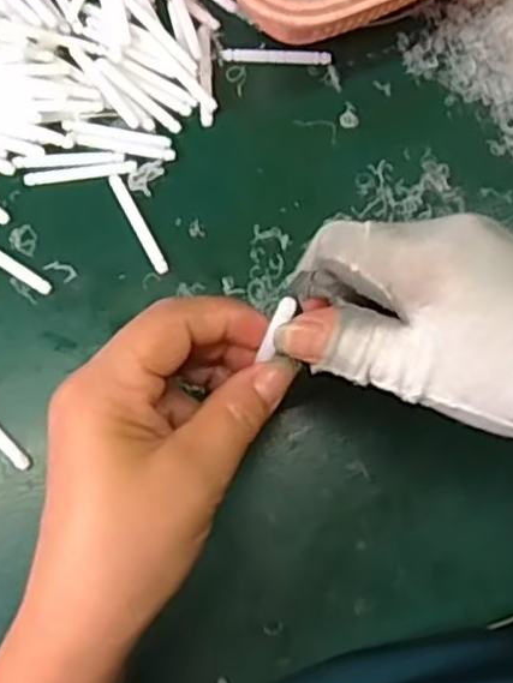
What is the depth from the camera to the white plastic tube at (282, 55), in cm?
42.8
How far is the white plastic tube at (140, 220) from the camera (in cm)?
40.5
